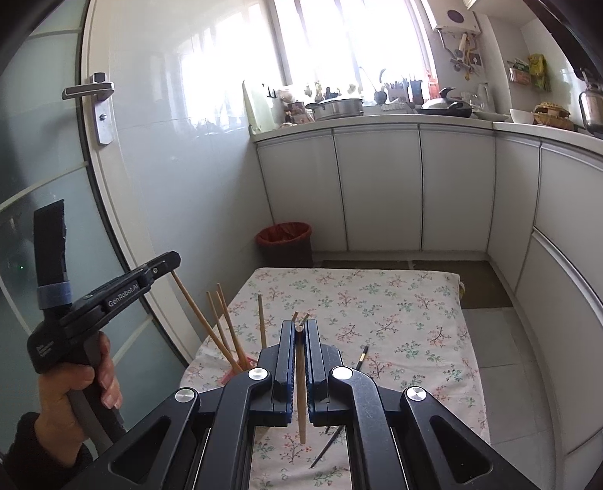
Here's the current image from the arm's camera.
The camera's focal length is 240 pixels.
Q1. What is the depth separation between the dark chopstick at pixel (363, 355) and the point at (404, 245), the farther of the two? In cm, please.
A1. 74.4cm

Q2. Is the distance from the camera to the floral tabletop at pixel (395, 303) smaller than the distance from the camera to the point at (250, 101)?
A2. Yes

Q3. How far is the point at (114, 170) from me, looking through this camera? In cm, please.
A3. 35.4cm

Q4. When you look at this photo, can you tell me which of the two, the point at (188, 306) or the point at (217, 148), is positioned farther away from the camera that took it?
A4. The point at (217, 148)

